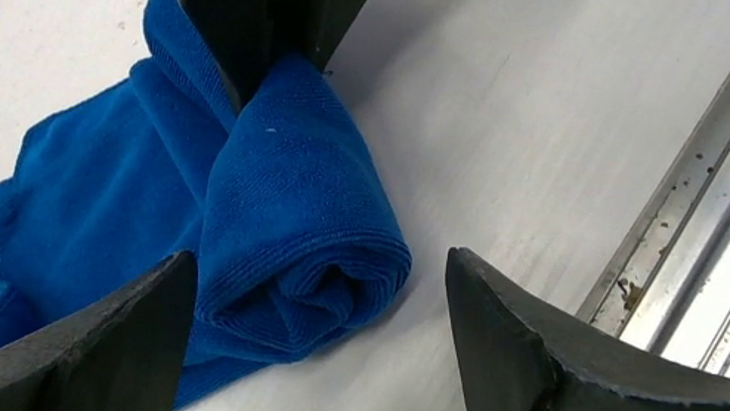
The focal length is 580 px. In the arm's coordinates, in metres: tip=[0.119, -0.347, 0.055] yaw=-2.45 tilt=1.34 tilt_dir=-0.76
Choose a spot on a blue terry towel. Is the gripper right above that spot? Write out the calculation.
Blue terry towel: pixel (147, 172)
Spot straight below the gripper: (331, 265)
Gap right in the picture ≈ -0.097 m
Gap up in the picture ≈ 0.058 m
Picture right, in the arm's axes = (cos(yaw), sin(yaw)) = (cos(-2.45), sin(-2.45)) = (-0.770, -0.638)
Picture up, in the arm's axes = (-sin(yaw), cos(yaw)) = (0.638, -0.770)
Move = gap right * picture right + gap up * picture up = -0.097 * (-0.770, -0.638) + 0.058 * (0.638, -0.770) = (0.112, 0.017) m
Target = tip + move = (0.119, -0.347) + (0.112, 0.017) = (0.231, -0.330) m
Distance to move = sqrt(0.112^2 + 0.017^2) = 0.113 m
Lined up (within 0.02 m)? 0.113 >= 0.02, so no
